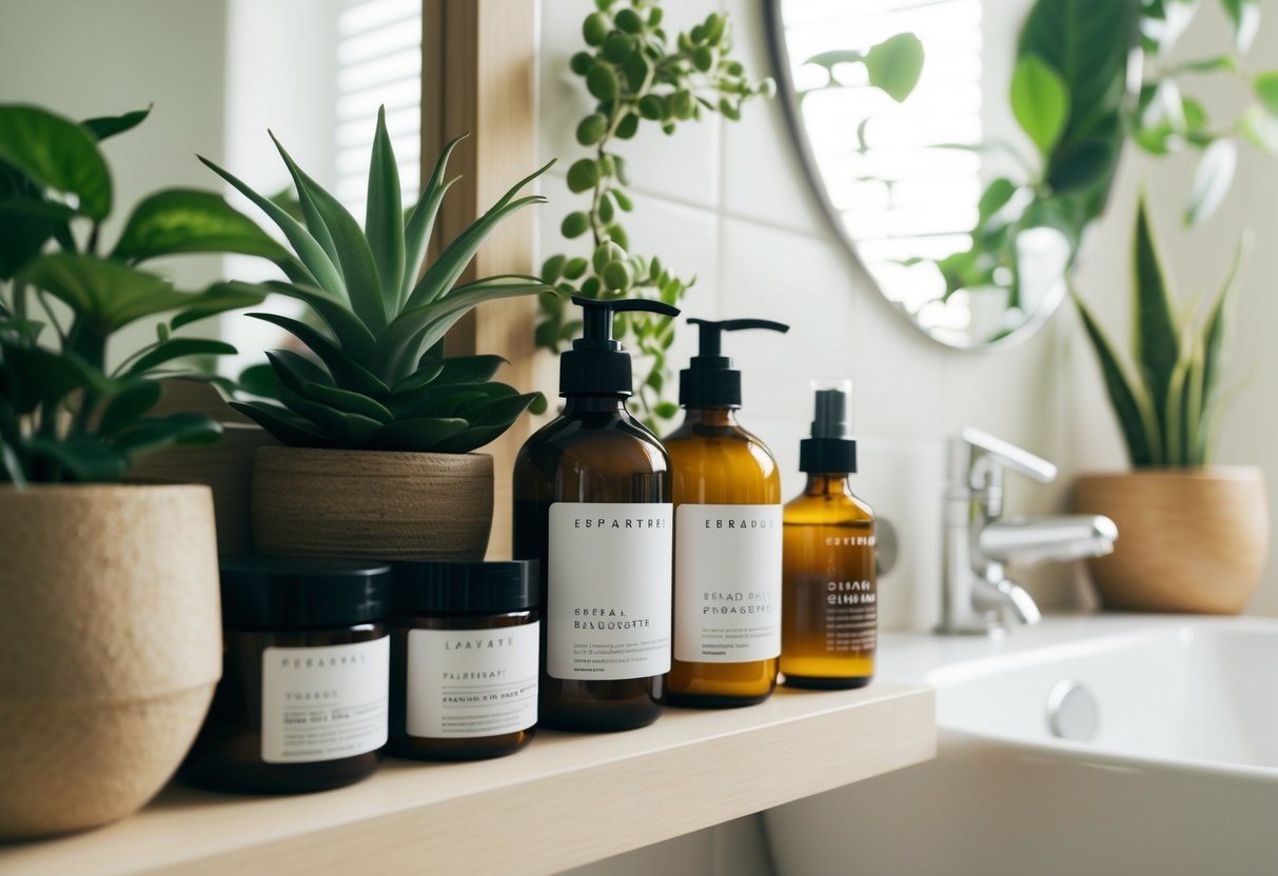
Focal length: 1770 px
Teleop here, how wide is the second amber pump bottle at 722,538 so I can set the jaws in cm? 5 cm
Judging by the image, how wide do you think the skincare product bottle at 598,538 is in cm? 7 cm
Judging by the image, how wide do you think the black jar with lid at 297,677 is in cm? 7 cm
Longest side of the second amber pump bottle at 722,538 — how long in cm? 19 cm
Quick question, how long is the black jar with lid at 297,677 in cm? 10 cm
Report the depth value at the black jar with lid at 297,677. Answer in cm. 72 cm
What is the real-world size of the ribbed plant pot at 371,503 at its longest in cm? 11 cm
